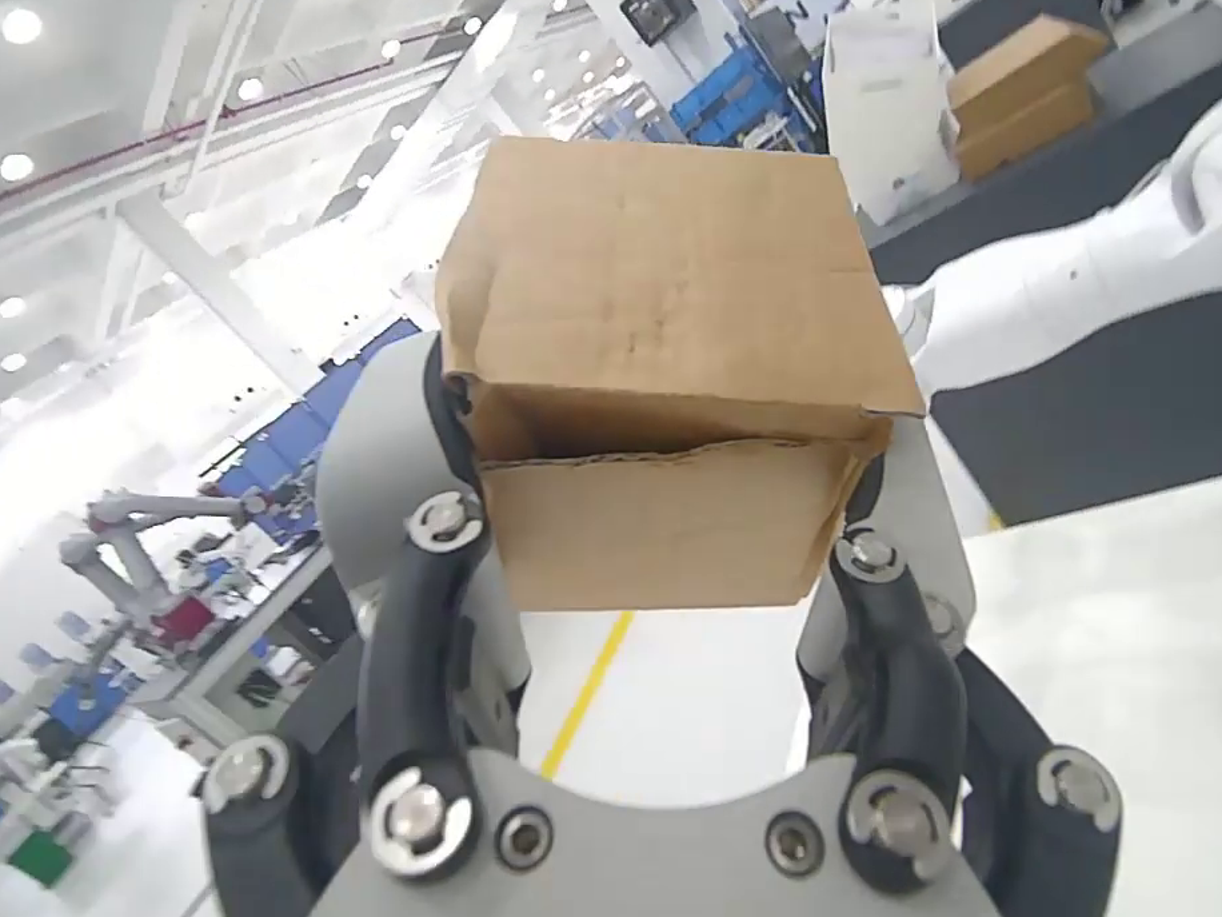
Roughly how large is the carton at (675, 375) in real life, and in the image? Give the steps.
Real size ≈ 7.4 cm
Edges: (451, 375), (913, 375)
Size in pixels = 913 − 451 = 462 px
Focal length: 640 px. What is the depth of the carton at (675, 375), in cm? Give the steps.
Distance = focal length × real size / size in pixels = 640 × 7.4 / 462 = 10.3 cm
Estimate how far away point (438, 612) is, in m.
0.077
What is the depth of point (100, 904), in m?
3.704
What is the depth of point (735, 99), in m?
6.945
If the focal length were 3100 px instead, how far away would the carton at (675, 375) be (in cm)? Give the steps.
Distance = focal length × real size / size in pixels = 3100 × 7.4 / 462 = 49.7 cm
